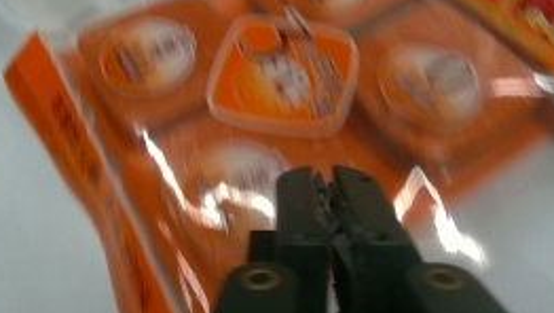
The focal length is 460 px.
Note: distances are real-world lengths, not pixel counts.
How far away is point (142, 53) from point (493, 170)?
0.454 ft

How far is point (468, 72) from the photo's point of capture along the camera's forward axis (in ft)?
0.59

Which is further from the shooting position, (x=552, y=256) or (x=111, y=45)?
(x=111, y=45)

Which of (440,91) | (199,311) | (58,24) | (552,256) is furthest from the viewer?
(58,24)

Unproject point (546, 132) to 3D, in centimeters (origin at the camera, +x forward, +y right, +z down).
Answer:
(17.2, 10.2, -0.9)

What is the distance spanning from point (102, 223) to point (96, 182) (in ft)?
0.05

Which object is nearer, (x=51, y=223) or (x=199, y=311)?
(x=199, y=311)

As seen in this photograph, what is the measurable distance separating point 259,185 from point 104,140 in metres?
0.06

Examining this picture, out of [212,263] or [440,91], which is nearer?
[212,263]

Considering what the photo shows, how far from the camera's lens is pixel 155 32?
183mm

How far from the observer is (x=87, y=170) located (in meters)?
0.17

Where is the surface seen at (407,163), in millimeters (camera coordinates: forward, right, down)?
(163, 46, 3)

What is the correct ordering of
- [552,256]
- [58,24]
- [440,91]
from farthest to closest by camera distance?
[58,24], [440,91], [552,256]

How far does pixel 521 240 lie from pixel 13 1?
241 mm

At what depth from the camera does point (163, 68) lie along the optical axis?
17.5 cm

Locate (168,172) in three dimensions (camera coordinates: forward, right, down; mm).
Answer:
(155, -37, 6)

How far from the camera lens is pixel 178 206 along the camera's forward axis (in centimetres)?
14.9

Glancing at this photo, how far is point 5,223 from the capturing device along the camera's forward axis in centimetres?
17.8

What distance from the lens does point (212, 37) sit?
0.18 metres

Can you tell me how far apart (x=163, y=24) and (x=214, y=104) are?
0.04 meters

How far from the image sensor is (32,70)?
0.20 meters

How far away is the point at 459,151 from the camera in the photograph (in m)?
0.17

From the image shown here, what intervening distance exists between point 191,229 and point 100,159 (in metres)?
0.05
